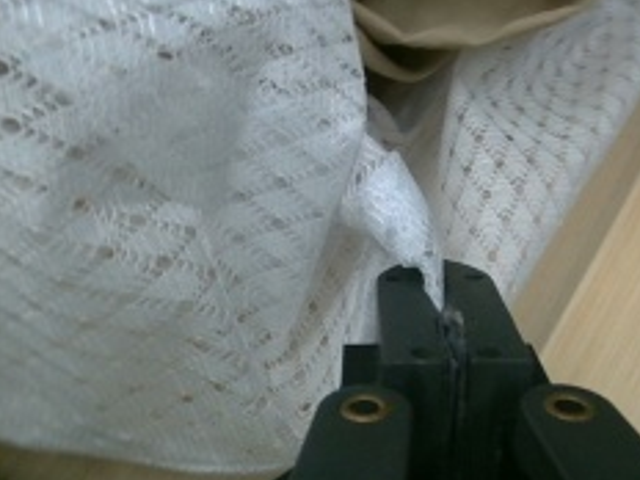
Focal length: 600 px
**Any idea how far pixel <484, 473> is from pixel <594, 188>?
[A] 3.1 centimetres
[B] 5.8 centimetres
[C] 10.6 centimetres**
C

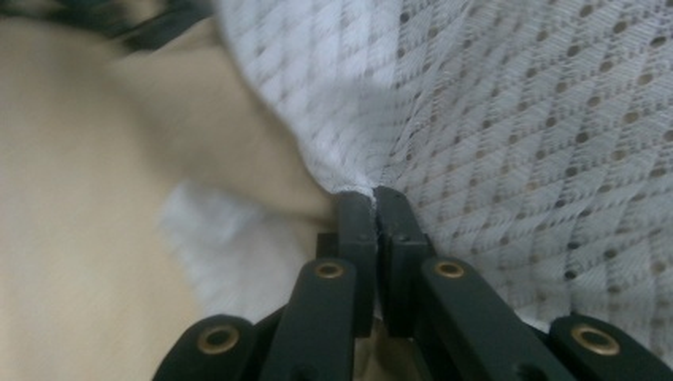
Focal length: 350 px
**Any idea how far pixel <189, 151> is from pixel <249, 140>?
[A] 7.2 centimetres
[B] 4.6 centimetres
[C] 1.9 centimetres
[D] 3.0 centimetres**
C

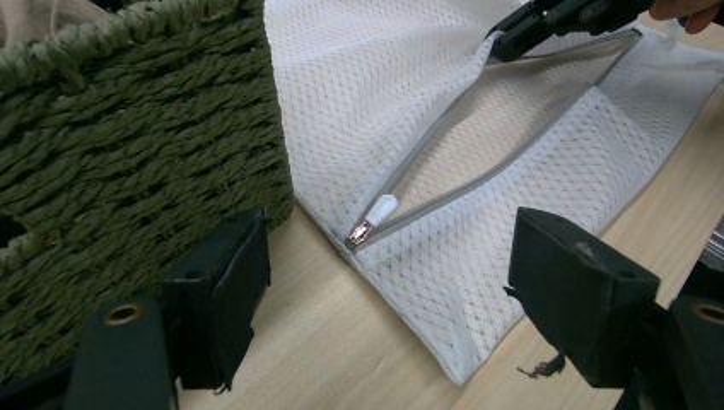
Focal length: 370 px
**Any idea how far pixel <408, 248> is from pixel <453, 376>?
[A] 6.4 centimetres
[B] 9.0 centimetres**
A

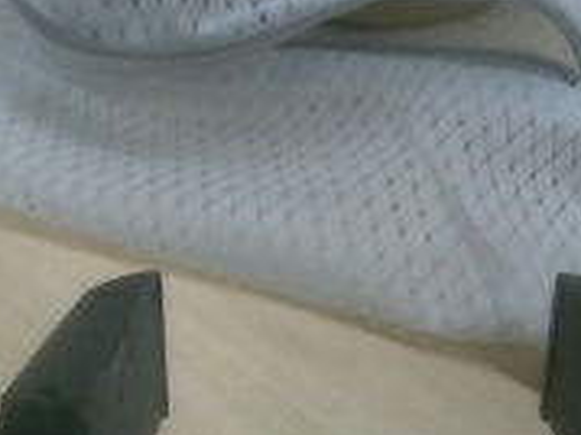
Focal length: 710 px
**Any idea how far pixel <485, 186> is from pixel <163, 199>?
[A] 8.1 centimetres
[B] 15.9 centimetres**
A

